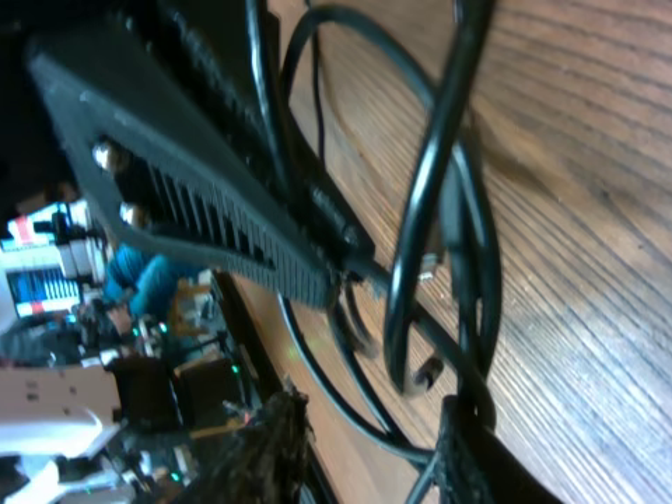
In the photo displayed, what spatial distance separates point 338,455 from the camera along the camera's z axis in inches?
15.33

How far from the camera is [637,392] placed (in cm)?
15.1

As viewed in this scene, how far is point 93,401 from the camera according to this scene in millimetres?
397

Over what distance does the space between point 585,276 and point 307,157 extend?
11.9 cm

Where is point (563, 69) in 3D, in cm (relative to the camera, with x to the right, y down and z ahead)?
(8.2, -6.6, 15.6)

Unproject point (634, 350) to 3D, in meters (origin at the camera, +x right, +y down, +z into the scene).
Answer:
(0.105, 0.035, 0.150)

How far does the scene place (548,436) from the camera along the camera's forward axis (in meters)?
0.190

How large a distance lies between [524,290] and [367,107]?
0.144 metres

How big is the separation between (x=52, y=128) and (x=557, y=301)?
0.176m

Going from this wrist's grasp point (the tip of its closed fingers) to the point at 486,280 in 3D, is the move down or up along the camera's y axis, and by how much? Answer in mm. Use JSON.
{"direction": "up", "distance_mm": 27}

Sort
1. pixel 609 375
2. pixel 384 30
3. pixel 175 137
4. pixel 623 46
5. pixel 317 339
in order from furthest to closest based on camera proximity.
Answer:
pixel 317 339
pixel 384 30
pixel 609 375
pixel 623 46
pixel 175 137

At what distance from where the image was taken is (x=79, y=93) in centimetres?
9.8

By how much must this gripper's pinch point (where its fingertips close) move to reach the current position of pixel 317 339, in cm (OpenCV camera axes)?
(-2.3, 4.0, 29.4)

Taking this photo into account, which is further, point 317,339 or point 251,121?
point 317,339

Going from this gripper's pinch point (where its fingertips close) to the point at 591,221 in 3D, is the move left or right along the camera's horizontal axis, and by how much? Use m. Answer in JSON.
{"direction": "right", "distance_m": 0.084}

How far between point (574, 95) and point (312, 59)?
205 millimetres

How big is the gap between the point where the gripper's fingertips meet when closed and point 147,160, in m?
0.075

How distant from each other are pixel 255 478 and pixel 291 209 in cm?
5.6

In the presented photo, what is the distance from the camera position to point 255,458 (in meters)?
0.066

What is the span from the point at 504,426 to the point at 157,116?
199 mm

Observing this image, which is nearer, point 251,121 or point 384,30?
point 251,121

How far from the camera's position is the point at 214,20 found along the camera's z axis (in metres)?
0.110

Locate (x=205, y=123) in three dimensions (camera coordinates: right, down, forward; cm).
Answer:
(-2.8, -2.8, 10.0)

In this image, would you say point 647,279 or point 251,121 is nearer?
point 251,121

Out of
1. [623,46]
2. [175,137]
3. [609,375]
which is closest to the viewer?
[175,137]

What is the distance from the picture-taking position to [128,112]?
0.315 feet

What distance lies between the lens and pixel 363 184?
0.941 ft
